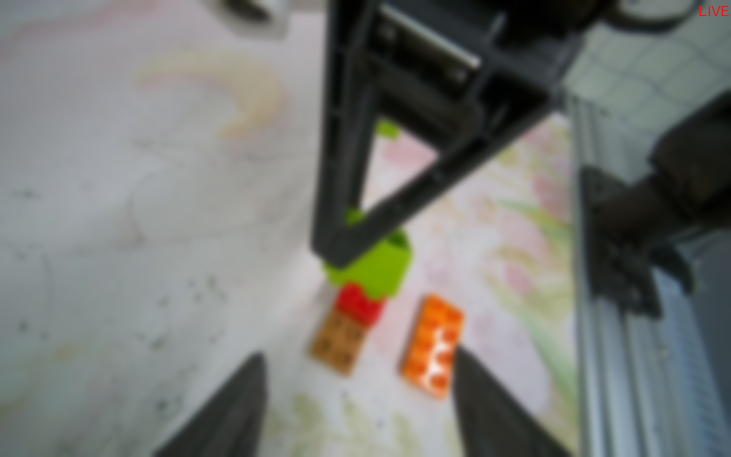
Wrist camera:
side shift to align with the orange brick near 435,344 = right by 5.8 cm
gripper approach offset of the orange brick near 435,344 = 7.3 cm
